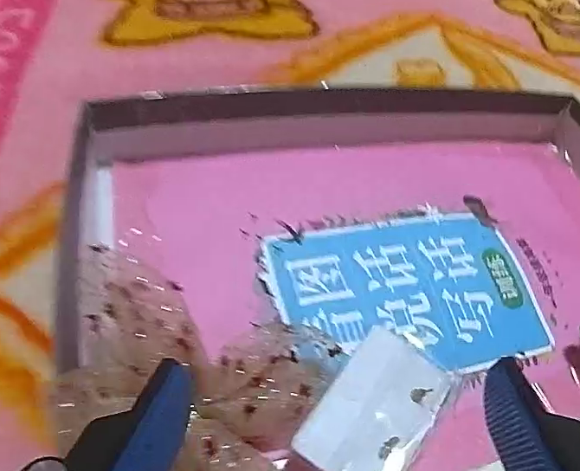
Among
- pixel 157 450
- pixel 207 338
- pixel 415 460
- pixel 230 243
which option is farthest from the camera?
pixel 230 243

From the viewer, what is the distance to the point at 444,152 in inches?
12.04

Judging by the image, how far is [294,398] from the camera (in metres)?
0.179

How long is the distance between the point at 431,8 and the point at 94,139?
0.332 metres

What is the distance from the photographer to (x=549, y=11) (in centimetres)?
50.0

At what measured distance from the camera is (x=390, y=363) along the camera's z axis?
19.7 cm

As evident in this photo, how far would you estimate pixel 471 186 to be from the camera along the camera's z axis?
11.42 inches

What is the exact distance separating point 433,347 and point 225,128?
0.491 feet

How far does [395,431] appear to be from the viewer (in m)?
0.181

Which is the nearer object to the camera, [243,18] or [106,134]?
[106,134]

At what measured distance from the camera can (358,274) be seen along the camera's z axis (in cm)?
23.7

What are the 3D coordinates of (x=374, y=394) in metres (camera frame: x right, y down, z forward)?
(0.030, 0.058, 0.187)

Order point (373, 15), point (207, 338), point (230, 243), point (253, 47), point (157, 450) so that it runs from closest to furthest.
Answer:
point (157, 450)
point (207, 338)
point (230, 243)
point (253, 47)
point (373, 15)

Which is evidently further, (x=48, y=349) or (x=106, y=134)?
(x=106, y=134)

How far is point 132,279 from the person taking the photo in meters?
0.178

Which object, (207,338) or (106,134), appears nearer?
(207,338)

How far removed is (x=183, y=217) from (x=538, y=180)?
0.697 feet

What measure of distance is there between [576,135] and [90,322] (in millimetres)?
309

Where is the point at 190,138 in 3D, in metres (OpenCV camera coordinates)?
(-0.051, -0.050, 0.270)

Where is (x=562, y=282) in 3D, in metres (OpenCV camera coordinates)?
(0.140, 0.024, 0.250)

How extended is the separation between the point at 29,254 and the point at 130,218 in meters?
0.052

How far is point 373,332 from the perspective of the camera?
20.4 cm

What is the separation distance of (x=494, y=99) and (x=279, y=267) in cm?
17.6
